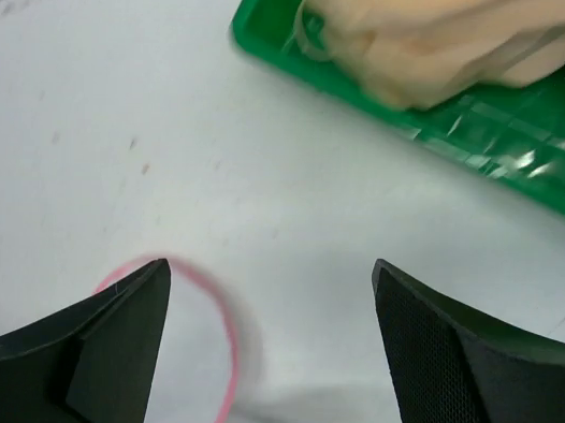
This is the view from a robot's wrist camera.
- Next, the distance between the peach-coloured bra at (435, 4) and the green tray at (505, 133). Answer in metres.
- 0.097 m.
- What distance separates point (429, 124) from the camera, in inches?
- 11.5 in.
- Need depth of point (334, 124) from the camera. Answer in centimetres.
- 31.9 cm.
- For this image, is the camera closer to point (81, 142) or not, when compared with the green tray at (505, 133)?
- No.
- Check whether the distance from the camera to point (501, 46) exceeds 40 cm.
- No.
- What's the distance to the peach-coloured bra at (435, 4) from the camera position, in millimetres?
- 243 mm.
